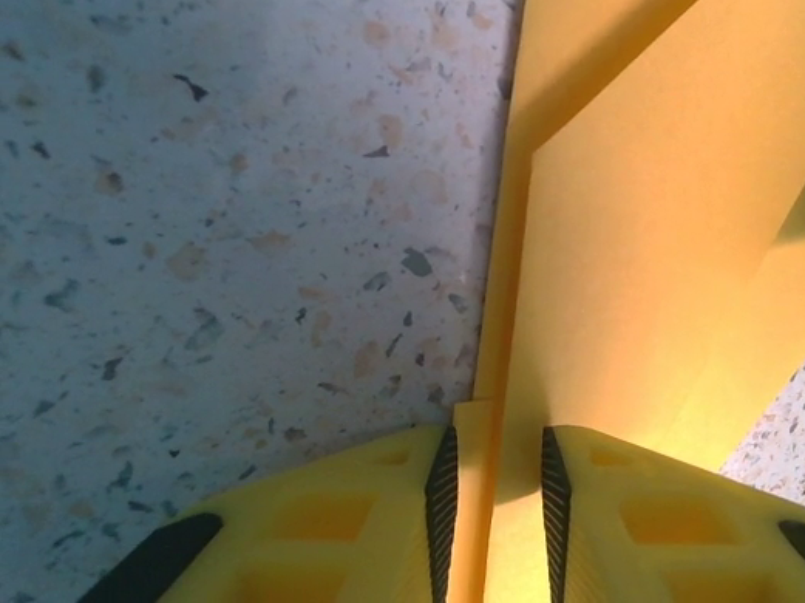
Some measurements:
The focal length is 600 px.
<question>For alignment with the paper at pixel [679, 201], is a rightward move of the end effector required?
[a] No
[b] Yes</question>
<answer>[b] Yes</answer>
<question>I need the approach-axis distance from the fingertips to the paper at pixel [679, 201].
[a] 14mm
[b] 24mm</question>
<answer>[b] 24mm</answer>
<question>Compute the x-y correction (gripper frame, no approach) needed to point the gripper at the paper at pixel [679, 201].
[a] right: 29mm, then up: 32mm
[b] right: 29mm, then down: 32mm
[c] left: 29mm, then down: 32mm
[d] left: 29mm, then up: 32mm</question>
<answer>[a] right: 29mm, then up: 32mm</answer>
